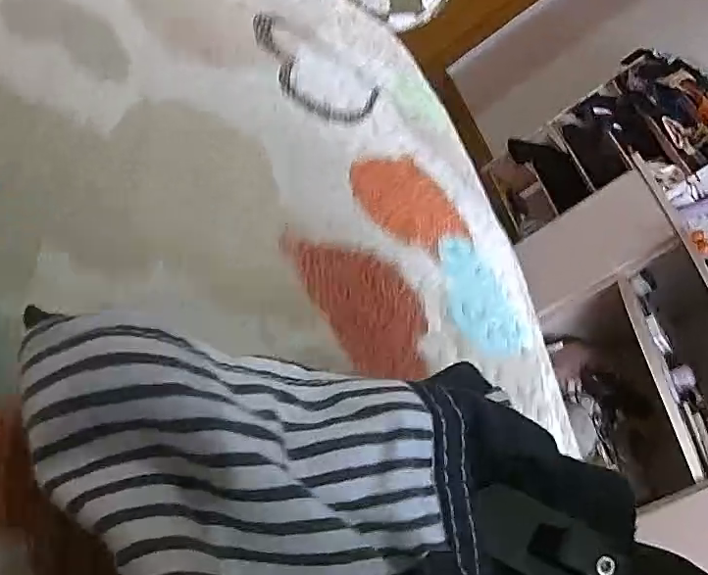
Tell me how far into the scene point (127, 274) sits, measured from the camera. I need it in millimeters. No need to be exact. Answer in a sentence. The camera is separated from point (127, 274) by 189 mm.
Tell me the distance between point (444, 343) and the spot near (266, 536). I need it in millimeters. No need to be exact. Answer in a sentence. The actual distance between point (444, 343) and the spot near (266, 536) is close to 232 mm.
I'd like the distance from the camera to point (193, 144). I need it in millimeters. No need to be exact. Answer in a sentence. Looking through the camera, point (193, 144) is about 257 mm away.
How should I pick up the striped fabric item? Grip a fold of the soft fabric gently and lift slowly so it doesn't snag.
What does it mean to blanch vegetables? Boil briefly, then cool in ice water
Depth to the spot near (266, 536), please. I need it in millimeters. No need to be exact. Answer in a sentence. The spot near (266, 536) has a depth from the camera of 101 mm.
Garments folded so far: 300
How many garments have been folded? 300 garments
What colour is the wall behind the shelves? Pale pinkish grey
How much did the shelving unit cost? Can't tell from the photo
